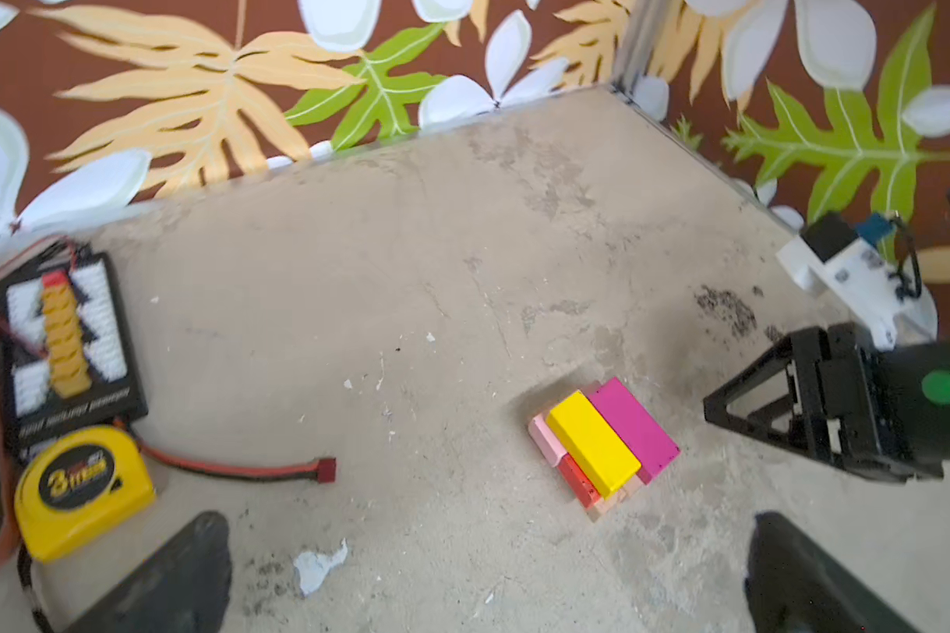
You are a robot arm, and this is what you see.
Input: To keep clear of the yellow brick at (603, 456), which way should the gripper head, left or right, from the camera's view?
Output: Left.
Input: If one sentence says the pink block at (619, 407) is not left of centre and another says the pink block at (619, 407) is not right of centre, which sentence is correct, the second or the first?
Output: The first.
